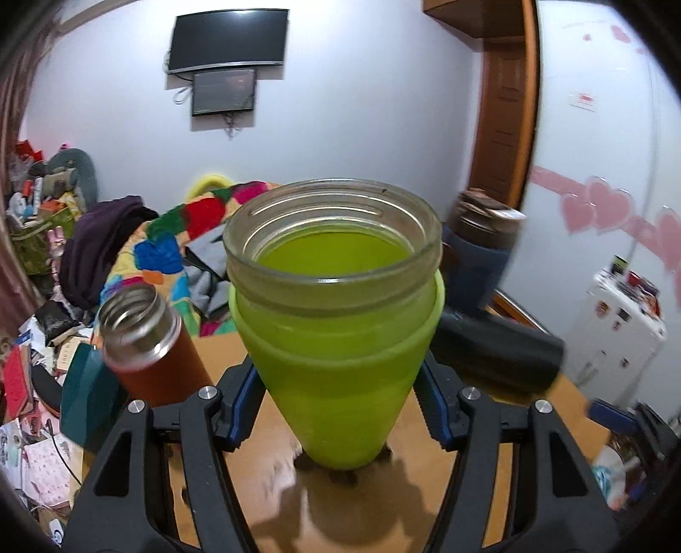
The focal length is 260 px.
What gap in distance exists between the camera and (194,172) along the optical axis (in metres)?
1.411

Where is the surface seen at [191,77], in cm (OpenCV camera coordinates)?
(-91.9, -121.3, 105.5)

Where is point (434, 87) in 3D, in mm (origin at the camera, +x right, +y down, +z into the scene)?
(763, -1541, 1637)

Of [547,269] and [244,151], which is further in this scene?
[244,151]

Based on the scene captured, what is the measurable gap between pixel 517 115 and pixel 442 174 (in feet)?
2.995

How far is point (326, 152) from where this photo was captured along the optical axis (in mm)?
1684

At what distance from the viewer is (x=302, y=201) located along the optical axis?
3.50 inches

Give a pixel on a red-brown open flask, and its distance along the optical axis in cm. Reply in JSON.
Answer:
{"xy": [145, 340], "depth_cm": 10.3}

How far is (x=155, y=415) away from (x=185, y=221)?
28.86 inches

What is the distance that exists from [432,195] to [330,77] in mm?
1357

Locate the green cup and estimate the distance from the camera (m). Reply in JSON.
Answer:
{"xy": [336, 340], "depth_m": 0.056}

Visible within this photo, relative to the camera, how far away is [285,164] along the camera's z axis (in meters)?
1.631

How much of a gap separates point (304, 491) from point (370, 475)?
0.049 meters

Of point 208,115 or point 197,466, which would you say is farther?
point 208,115

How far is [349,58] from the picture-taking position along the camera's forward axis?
1.335 meters

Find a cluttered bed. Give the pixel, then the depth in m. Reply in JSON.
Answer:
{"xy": [170, 238], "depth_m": 0.622}

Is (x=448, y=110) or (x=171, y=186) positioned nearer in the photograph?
(x=171, y=186)

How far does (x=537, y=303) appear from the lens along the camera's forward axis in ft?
3.754

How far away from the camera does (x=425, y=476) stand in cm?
14.4

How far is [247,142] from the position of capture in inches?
57.33

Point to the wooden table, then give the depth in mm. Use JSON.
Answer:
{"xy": [419, 474], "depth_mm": 147}
